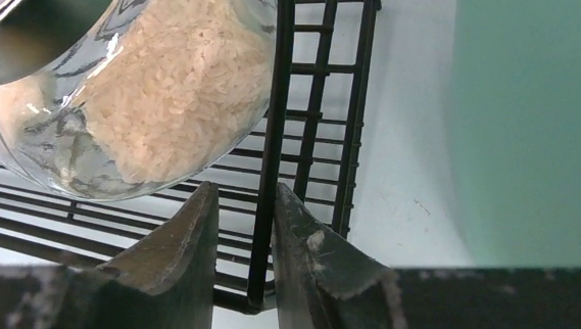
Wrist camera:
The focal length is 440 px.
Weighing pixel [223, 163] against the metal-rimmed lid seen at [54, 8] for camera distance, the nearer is the metal-rimmed lid seen at [54, 8].
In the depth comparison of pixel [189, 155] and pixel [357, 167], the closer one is pixel [189, 155].
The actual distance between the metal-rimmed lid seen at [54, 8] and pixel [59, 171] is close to 0.067 m.
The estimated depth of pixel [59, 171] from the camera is 0.136 m.
